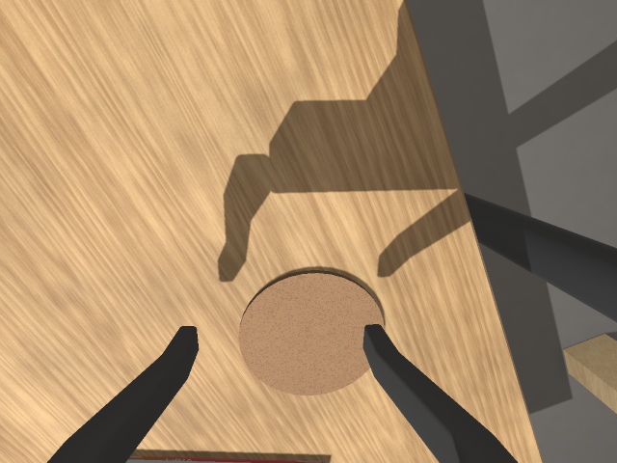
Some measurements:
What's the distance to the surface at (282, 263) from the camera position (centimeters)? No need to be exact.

18 cm

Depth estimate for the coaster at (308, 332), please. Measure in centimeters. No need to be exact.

19 cm

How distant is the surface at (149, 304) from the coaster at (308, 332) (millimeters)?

95 mm

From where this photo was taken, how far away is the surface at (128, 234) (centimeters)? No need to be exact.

16 cm

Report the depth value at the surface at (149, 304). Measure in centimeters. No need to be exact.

18 cm

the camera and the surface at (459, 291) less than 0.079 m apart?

no

